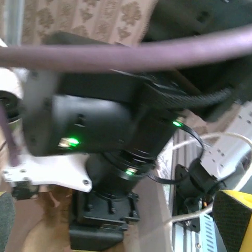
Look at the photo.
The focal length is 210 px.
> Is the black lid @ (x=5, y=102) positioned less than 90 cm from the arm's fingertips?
Yep
